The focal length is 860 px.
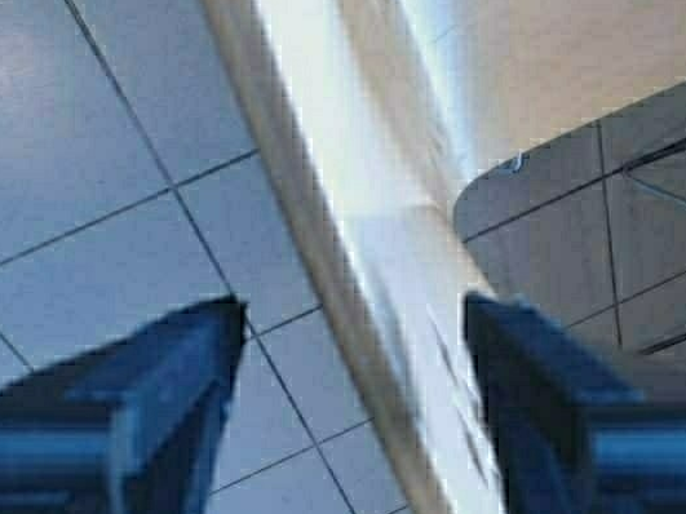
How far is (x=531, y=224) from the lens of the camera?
1286 millimetres

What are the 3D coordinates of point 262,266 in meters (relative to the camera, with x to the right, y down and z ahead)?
(-0.110, 0.013, 1.182)

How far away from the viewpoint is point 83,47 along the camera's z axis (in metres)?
0.937

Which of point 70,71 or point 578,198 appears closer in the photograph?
point 70,71

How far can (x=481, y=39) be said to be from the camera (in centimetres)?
61.5

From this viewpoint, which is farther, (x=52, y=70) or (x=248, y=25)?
(x=52, y=70)

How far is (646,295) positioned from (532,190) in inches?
14.16

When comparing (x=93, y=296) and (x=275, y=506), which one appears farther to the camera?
(x=275, y=506)

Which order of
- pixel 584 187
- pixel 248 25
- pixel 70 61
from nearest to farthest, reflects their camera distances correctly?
pixel 248 25
pixel 70 61
pixel 584 187

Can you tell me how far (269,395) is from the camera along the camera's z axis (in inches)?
52.56

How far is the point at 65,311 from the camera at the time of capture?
1.131 meters

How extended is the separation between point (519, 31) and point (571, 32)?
3.9 centimetres

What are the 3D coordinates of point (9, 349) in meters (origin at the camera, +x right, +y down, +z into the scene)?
(-0.441, 0.123, 1.141)

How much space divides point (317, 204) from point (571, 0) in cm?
51.7

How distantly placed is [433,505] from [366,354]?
1.57 inches

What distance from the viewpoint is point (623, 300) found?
1.452m

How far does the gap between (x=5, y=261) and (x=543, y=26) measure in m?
0.735

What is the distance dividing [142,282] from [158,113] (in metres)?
0.246

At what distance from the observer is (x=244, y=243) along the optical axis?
3.772ft

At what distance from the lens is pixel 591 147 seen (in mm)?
1238

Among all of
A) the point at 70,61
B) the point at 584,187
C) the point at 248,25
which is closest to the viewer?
the point at 248,25

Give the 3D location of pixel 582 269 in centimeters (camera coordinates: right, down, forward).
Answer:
(38.7, 2.0, 137.7)

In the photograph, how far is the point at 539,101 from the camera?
65.2cm
